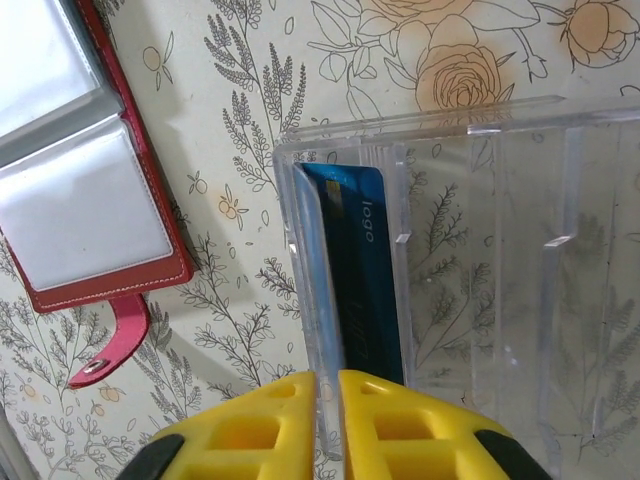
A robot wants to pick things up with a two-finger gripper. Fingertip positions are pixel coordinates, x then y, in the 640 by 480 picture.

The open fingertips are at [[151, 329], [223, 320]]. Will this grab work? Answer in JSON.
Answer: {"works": false, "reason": "misses"}

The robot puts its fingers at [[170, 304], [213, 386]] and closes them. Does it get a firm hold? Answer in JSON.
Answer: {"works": false, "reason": "misses"}

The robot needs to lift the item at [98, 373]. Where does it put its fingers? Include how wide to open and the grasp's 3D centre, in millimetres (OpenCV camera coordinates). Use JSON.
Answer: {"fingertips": [[113, 318], [138, 367]], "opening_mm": 28, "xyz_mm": [-96, 51, 189]}

